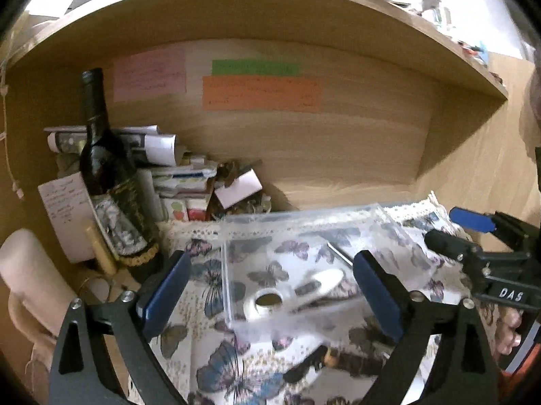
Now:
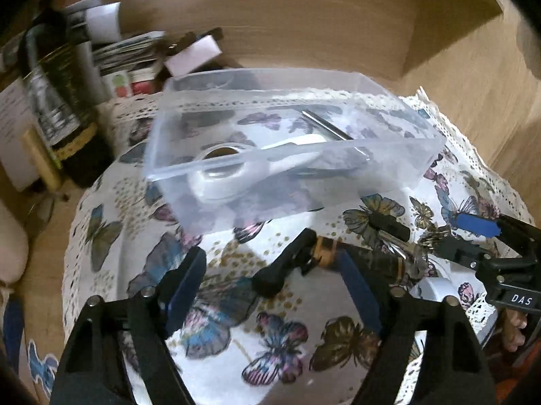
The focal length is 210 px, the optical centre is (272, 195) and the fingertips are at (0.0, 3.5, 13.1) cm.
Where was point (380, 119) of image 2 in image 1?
[392, 234]
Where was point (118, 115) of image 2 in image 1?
[174, 232]
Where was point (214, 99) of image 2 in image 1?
[256, 229]
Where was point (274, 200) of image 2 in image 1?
[301, 322]
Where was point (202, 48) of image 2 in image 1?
[247, 183]
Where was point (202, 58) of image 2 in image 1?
[246, 192]
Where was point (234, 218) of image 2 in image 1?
[273, 335]
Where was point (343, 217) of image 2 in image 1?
[348, 333]
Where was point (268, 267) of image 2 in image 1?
[294, 367]
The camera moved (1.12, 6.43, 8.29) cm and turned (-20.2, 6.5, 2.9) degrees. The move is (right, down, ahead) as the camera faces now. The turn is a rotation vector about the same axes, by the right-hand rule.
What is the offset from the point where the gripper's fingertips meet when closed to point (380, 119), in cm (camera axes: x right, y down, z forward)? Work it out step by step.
In image 1: (392, 234)
Lens distortion: too large to triangulate
Depth by eye ≈ 23.7 cm
Right of the camera ≈ 14.2 cm
Down from the camera ≈ -10.0 cm
From the fingertips = (right, down, depth) - fingertips = (14.2, -10.0, 23.7) - (0.0, 3.5, 13.1) = (14.2, -13.5, 10.6) cm
If I closed now, would that point be between the fingertips? no
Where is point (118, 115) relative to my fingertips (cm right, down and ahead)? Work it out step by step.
In image 1: (174, 232)
Lens distortion: too large to triangulate
Depth by eye ≈ 19.4 cm
Right of the camera ≈ -19.2 cm
Down from the camera ≈ -9.9 cm
From the fingertips = (right, down, depth) - fingertips = (-19.2, -9.9, 19.4) - (0.0, 3.5, 13.1) = (-19.2, -13.4, 6.3) cm
If I closed now, would that point be between the fingertips? no
